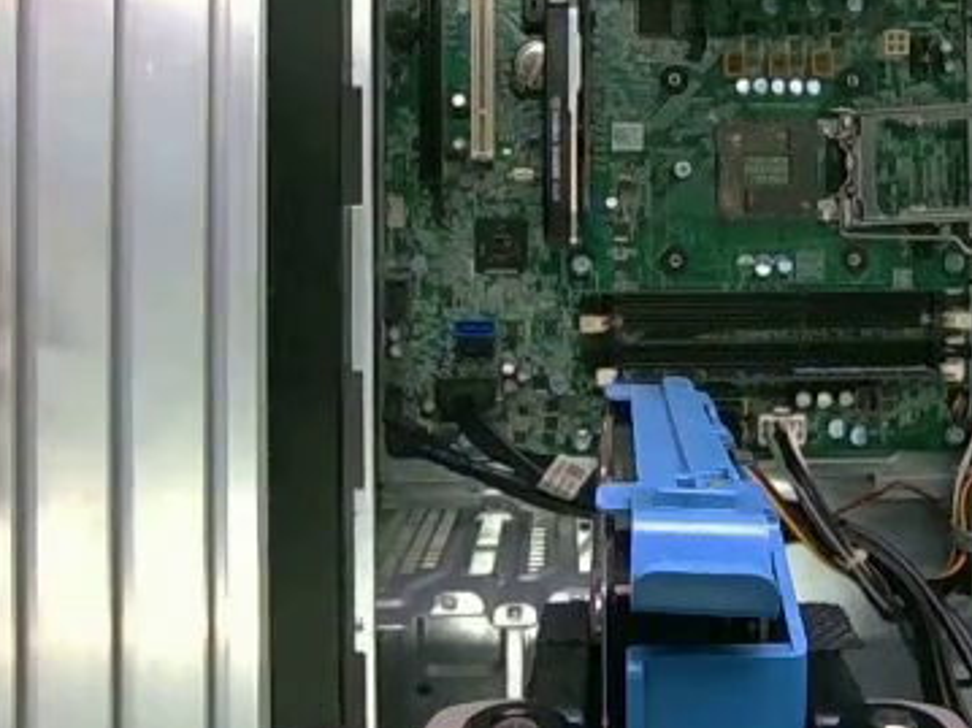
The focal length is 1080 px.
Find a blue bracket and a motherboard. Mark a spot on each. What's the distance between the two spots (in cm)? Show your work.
Blue bracket: at (716, 713), depth ~ 12.5 cm
Motherboard: at (680, 147), depth ~ 44.7 cm
Offset in the image plane ~ 9.5 cm
Depth offset = 44.7 - 12.5 = 32.2 cm
Straight-line distance = sqrt(offset in the image plane**2 + depth offset**2) = sqrt(9.5**2 + 32.2**2) = 33.6 cm
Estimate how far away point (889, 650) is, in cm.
46.5
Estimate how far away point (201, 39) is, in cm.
45.6
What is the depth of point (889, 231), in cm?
44.9
